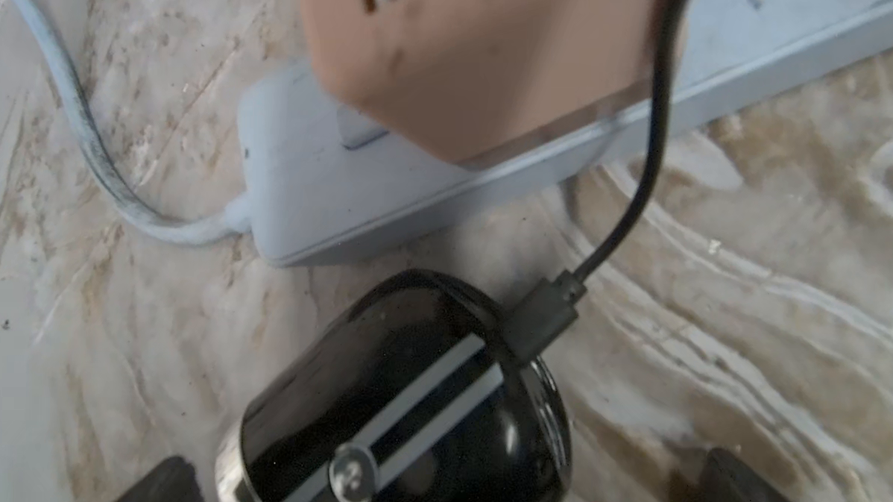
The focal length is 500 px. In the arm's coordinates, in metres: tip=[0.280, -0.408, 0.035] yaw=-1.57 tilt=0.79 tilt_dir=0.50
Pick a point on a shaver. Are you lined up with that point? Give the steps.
Shaver: pixel (399, 450)
Going straight down, the gripper lands at: (447, 478)
Gap right in the image ≈ -0.003 m
Gap up in the image ≈ 0.008 m
Image right, in the arm's axes = (cos(yaw), sin(yaw)) = (cos(-1.57), sin(-1.57)) = (0.001, -1.000)
Image up, in the arm's axes = (-sin(yaw), cos(yaw)) = (1.000, 0.001)
Move = gap right × image right + gap up × image up = -0.003 × (0.001, -1.000) + 0.008 × (1.000, 0.001) = (0.008, 0.003) m
Target = tip + move = (0.280, -0.408) + (0.008, 0.003) = (0.288, -0.405) m
Distance to move = √(0.008² + 0.003²) = 0.009 m
Lined up (within 0.02 m)? 0.009 < 0.02, so yes
